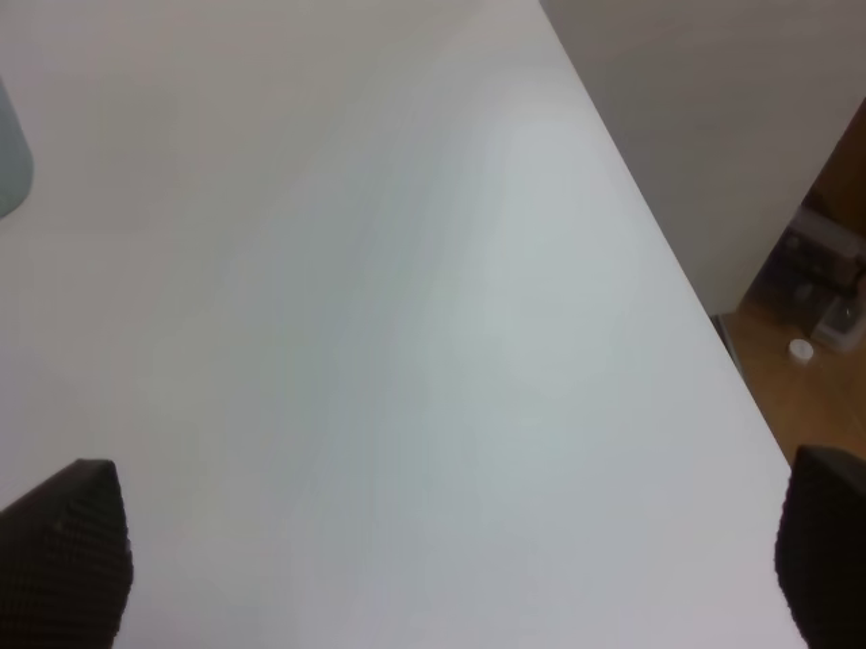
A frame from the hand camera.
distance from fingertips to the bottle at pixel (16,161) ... 42.1 cm
